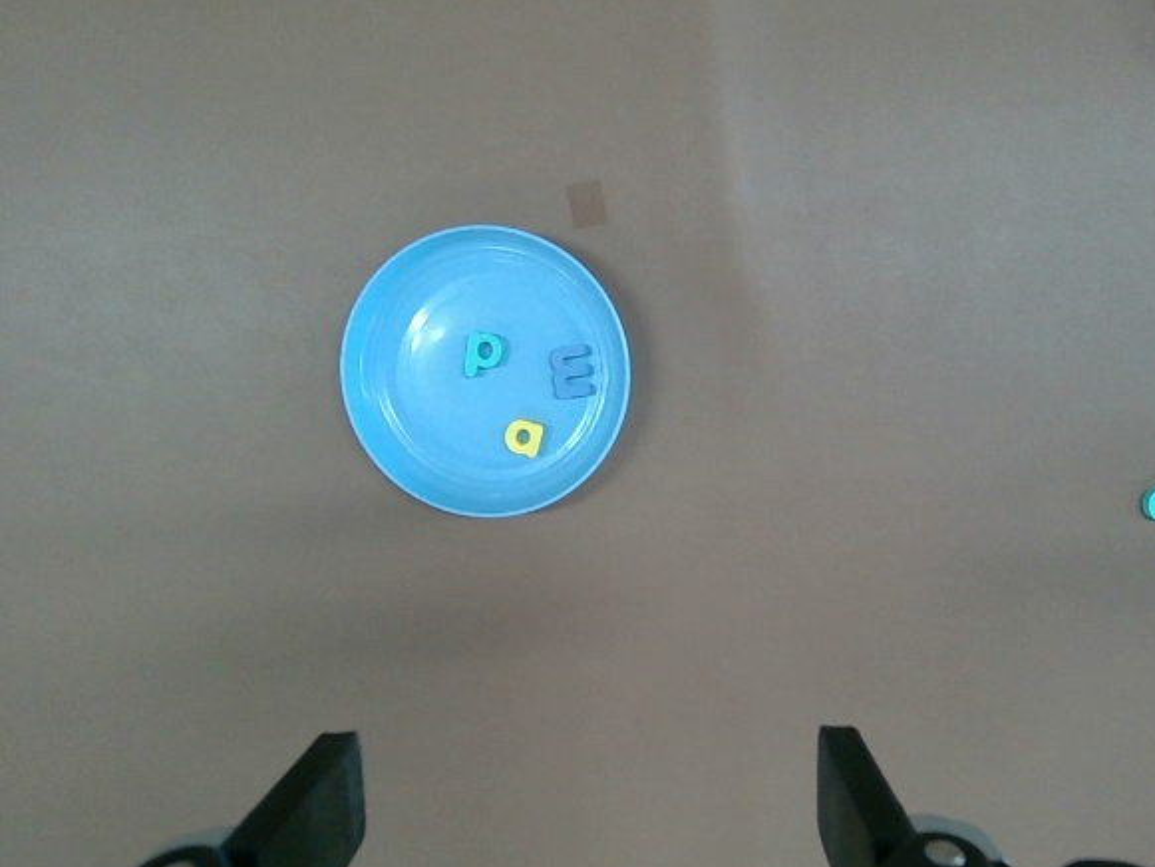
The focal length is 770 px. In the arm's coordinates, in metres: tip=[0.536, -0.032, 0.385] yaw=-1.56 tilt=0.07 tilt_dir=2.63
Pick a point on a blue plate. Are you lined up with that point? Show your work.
Blue plate: at (484, 354)
Going straight down, the gripper lands at: (647, 457)
Offset right in the image ≈ -0.113 m
Offset up in the image ≈ 0.075 m
Image right, in the arm's axes = (cos(yaw), sin(yaw)) = (cos(-1.56), sin(-1.56)) = (0.011, -1.000)
Image up, in the arm's axes = (-sin(yaw), cos(yaw)) = (1.000, 0.011)
Move = offset right * image right + offset up * image up = -0.113 * (0.011, -1.000) + 0.075 * (1.000, 0.011) = (0.074, 0.114) m
Goal = tip + move = (0.536, -0.032) + (0.074, 0.114) = (0.610, 0.082) m
Length of the move = sqrt(0.074^2 + 0.114^2) = 0.136 m
Lined up (within 0.02 m)? 0.136 >= 0.02, so no
